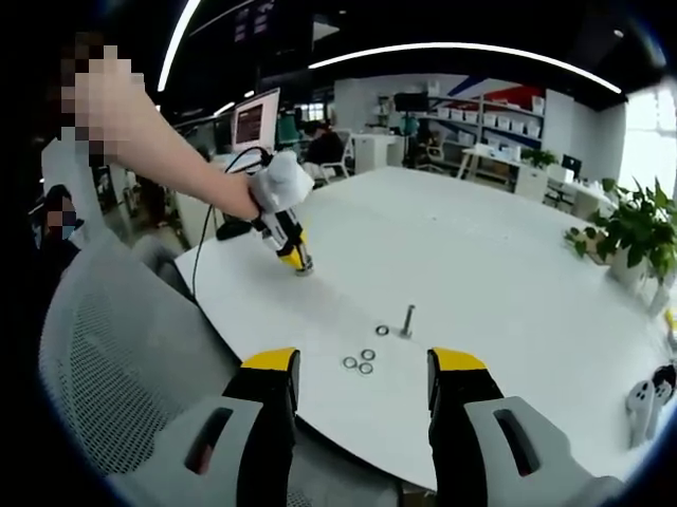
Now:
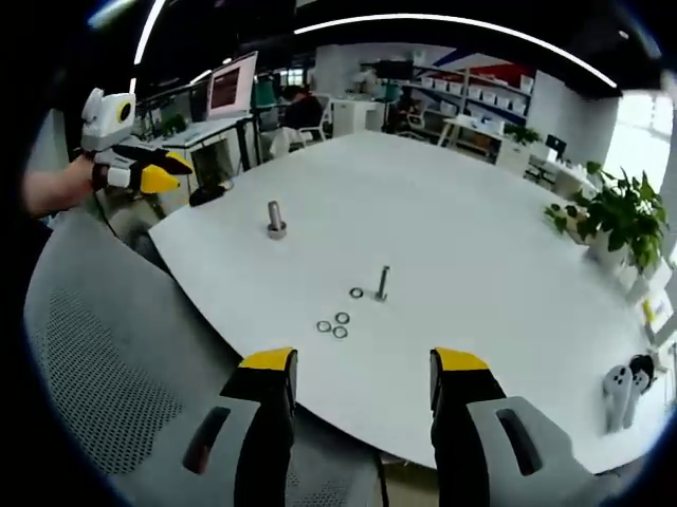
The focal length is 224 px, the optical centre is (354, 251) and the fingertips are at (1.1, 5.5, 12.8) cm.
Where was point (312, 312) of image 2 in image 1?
[338, 348]
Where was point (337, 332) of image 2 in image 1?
[363, 368]
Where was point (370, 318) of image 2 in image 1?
[396, 355]
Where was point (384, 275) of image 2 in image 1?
[409, 313]
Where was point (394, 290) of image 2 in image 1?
[418, 327]
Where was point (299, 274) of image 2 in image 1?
[326, 311]
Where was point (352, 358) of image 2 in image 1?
[377, 394]
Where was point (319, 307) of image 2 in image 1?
[346, 344]
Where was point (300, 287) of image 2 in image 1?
[327, 325]
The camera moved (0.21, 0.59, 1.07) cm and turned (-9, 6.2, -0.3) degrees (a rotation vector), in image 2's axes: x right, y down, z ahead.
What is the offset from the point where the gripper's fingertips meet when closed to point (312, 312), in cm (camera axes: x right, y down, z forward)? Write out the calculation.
In image 1: (338, 348)
Lens distortion: small
With the camera's turn undone = (338, 348) rotated by (9, -6.2, 0.3) degrees = (314, 309)
Parallax in y = 309 - 312 = -3 px, too small to triangulate
Depth ≈ 28.6 cm
Right of the camera ≈ -5.6 cm
Down from the camera ≈ 8.0 cm
Offset = (right, down, depth) - fingertips = (-5.6, 8.0, 28.6) - (1.1, 5.5, 12.8) = (-6.7, 2.5, 15.8) cm
Between the fingers? no
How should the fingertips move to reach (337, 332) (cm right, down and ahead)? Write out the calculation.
In image 1: (363, 368)
Lens distortion: small
With the camera's turn undone = (363, 368) rotated by (9, -6.2, 0.3) degrees = (338, 326)
Parallax in y = 326 - 332 = -6 px, too small to triangulate
Depth ≈ 26.5 cm
Right of the camera ≈ -2.1 cm
Down from the camera ≈ 10.1 cm
Offset = (right, down, depth) - fingertips = (-2.1, 10.1, 26.5) - (1.1, 5.5, 12.8) = (-3.2, 4.6, 13.7) cm
Between the fingers? no
